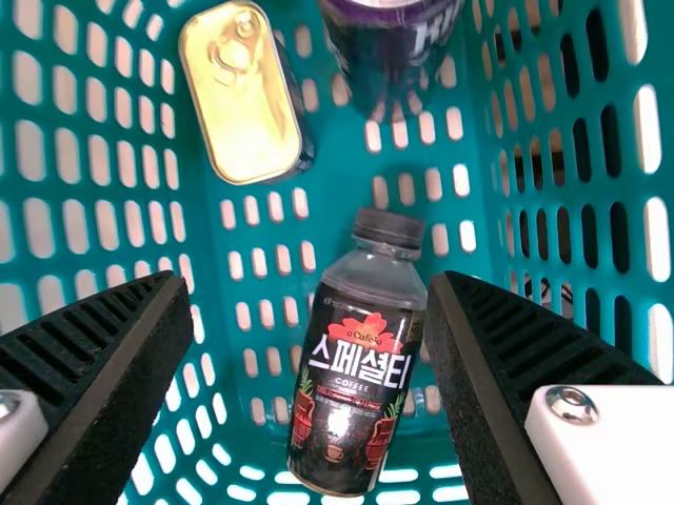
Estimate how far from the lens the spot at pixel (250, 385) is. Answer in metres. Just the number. 0.305
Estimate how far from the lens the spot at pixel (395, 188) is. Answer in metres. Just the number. 0.277
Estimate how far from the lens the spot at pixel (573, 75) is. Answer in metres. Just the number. 0.158
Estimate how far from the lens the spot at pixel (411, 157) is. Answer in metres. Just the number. 0.274
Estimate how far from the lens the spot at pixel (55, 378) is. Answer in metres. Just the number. 0.076
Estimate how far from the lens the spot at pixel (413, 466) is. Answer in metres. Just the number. 0.263
